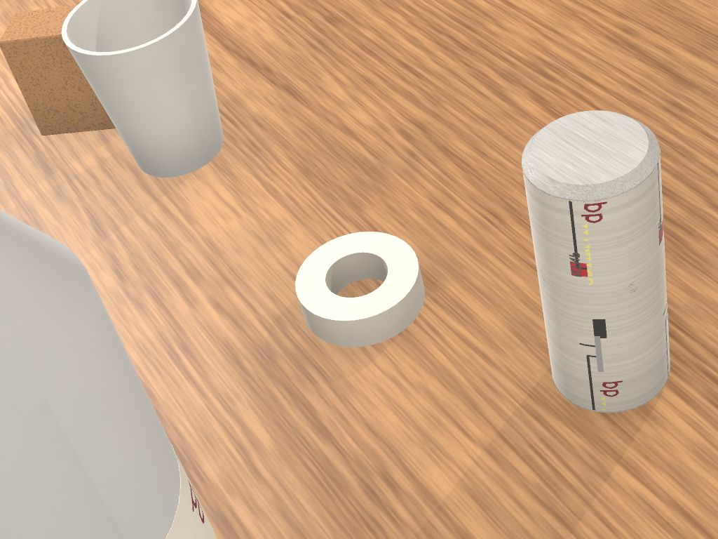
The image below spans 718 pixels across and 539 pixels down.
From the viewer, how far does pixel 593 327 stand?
51.9cm

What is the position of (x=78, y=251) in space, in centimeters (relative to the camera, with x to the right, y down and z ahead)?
(-16.0, -1.0, 71.8)

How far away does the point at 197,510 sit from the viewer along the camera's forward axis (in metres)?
0.395

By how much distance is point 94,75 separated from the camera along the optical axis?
69.7 centimetres

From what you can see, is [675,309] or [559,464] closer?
[559,464]

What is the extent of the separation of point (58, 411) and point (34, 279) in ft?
0.109

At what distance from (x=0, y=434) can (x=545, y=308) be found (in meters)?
0.289

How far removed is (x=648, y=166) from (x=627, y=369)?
0.336 feet

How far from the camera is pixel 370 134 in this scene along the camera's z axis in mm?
742

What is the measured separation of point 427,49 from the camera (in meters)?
0.794

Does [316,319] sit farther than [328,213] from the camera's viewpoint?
No

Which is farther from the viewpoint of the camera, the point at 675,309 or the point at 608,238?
the point at 675,309

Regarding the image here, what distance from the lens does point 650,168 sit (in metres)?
0.475

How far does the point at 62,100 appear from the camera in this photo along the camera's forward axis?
78.8 centimetres

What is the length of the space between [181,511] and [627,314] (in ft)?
0.720

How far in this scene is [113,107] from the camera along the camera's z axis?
714 mm

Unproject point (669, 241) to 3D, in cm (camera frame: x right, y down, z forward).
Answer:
(15.5, -1.4, 63.0)

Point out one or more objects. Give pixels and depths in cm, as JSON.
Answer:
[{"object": "can", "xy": [600, 257], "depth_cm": 49.1}]
